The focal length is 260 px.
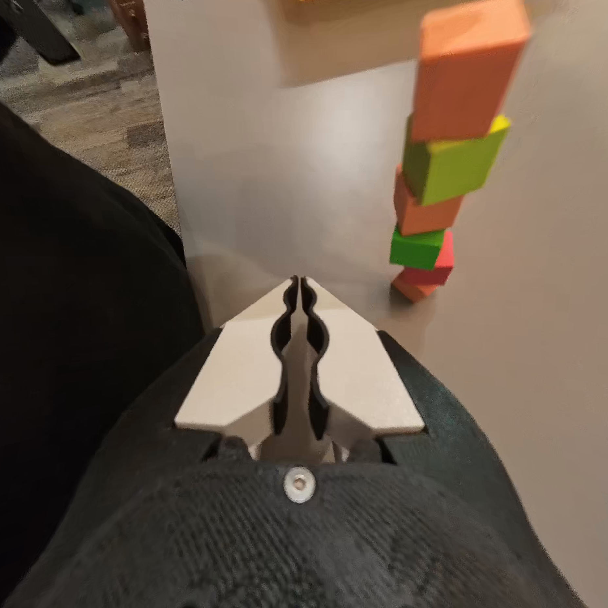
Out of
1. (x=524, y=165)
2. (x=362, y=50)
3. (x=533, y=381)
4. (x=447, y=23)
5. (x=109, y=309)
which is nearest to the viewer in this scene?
(x=447, y=23)

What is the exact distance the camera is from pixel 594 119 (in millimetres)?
232

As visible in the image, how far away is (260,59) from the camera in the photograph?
26.1 cm

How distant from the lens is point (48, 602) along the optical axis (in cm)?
3.8

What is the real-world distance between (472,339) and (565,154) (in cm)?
18.4

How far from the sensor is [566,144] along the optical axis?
0.228m

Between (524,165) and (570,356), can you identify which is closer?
(570,356)

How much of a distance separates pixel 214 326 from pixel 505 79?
0.659ft

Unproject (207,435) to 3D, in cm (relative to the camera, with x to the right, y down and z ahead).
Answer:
(-2.3, 3.1, 6.2)

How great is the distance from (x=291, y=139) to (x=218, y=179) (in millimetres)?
77

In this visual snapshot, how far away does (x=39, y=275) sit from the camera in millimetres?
110

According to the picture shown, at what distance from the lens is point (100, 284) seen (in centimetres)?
13.5

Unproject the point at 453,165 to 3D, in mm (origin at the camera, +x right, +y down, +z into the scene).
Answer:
(52, -49, 93)

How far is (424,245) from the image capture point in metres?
0.131

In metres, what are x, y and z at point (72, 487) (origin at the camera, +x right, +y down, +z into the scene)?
(-0.095, 0.075, 0.107)

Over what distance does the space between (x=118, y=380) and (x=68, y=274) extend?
0.185 ft

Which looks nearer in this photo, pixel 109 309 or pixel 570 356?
pixel 109 309

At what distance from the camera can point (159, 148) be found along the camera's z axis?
4.689 ft

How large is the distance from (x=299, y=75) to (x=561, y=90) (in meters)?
0.239

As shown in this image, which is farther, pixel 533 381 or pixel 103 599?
pixel 533 381

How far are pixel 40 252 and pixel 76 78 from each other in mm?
2335

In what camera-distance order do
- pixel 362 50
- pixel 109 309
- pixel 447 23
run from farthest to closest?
pixel 362 50
pixel 109 309
pixel 447 23

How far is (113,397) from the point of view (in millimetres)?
128
